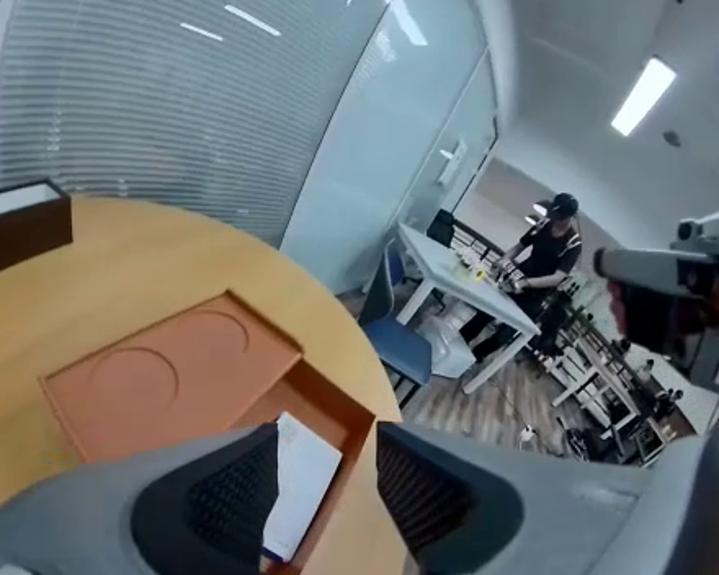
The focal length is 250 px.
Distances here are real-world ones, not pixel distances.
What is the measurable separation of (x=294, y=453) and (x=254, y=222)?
3.322 ft

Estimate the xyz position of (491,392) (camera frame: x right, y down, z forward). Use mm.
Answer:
(1267, 981, 2100)

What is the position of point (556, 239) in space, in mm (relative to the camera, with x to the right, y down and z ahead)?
(1591, -407, 1729)

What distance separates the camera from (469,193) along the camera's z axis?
389.6 centimetres

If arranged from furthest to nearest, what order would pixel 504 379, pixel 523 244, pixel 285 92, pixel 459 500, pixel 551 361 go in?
1. pixel 551 361
2. pixel 504 379
3. pixel 523 244
4. pixel 285 92
5. pixel 459 500

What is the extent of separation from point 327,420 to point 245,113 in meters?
0.928

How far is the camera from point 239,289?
456 mm

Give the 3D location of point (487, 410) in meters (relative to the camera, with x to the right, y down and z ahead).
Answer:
(1.111, 1.030, 1.849)

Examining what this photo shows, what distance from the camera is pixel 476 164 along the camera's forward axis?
3.257 meters

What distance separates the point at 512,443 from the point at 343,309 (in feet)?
6.809

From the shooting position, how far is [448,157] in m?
2.262

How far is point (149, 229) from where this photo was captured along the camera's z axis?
460 mm

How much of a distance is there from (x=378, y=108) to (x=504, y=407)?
2550 millimetres

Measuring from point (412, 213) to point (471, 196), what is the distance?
2308 mm

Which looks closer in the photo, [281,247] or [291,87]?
[291,87]

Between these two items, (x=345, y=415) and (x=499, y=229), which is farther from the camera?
(x=499, y=229)

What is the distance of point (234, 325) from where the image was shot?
11.15 inches

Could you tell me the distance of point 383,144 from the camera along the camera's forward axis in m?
1.373

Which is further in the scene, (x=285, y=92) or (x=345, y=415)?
(x=285, y=92)

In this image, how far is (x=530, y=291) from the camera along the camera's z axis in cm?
188.4

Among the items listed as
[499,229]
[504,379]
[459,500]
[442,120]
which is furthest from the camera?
[499,229]

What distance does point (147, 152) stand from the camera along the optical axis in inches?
20.58

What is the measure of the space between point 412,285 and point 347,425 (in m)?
3.220
